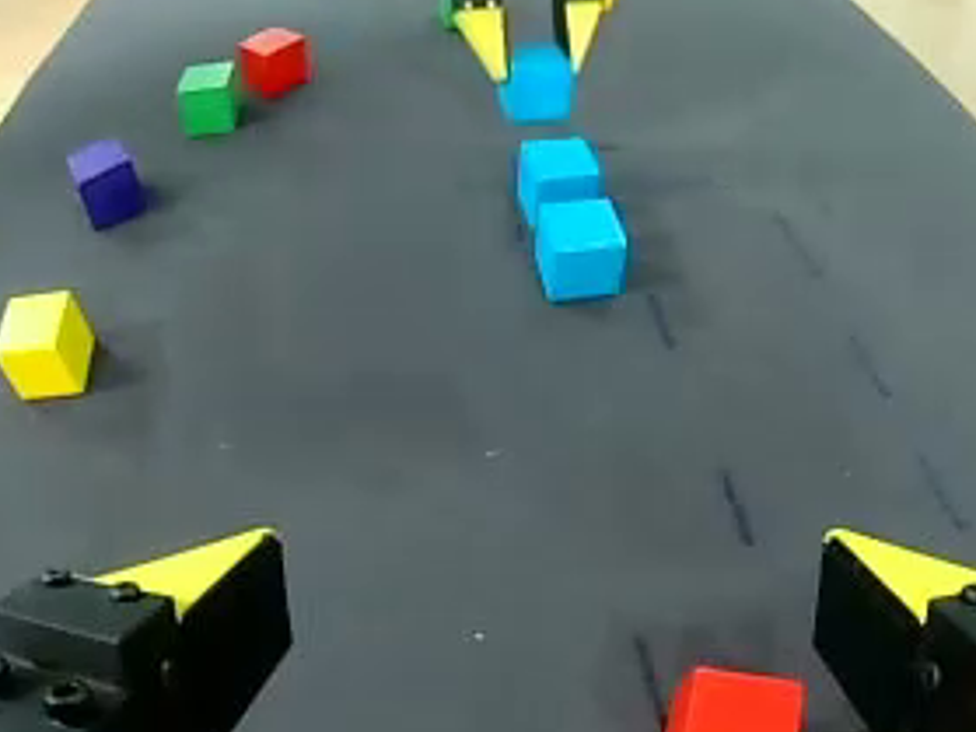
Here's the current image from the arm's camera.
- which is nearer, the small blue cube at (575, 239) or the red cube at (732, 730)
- It's the red cube.
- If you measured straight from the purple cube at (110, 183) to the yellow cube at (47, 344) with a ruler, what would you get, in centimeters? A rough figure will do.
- I'd say 11 centimeters.
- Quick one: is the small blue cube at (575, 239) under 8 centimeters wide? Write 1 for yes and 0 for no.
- 1
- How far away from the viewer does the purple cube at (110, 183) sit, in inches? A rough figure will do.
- That's 12 inches.
